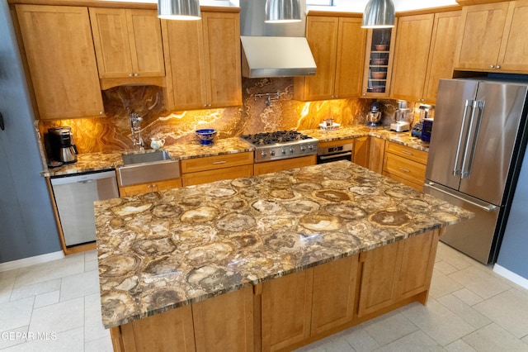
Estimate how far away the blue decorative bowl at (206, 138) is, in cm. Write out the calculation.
Edges: (195, 133), (216, 133)
Real span: about 27.2 cm
Span in pixels = 216 - 195 = 21 px
Focal length: about 340 px
Depth = focal length * real span / span in pixels = 340 * 27.2 / 21 = 440.4 cm
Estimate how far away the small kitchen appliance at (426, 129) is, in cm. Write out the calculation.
Edges: (428, 118), (425, 142)
Real span: about 30.6 cm
Span in pixels = sqrt((428 - 425)^2 + (142 - 118)^2) = 24 px
Depth = focal length * real span / span in pixels = 340 * 30.6 / 24 = 433.5 cm
